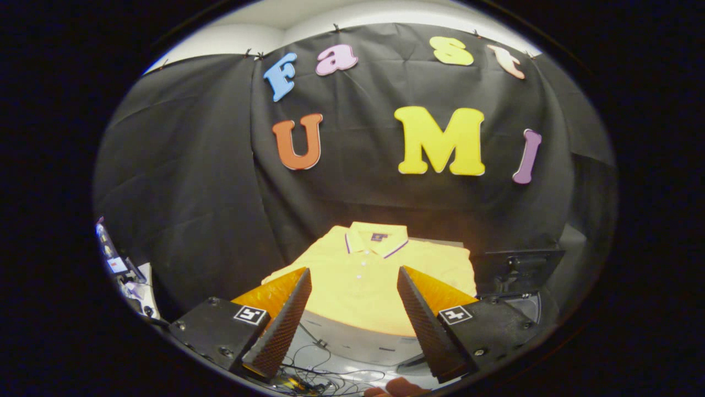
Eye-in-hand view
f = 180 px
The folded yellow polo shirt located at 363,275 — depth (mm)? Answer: I'd estimate 312 millimeters.
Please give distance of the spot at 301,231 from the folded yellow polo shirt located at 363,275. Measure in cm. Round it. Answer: Straight line: 82 centimeters.
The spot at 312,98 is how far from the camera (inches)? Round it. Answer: Roughly 27 inches from the viewpoint.
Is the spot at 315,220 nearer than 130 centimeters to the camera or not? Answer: Yes
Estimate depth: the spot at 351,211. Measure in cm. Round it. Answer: Its depth is about 86 centimeters.
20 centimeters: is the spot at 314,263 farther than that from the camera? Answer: Yes
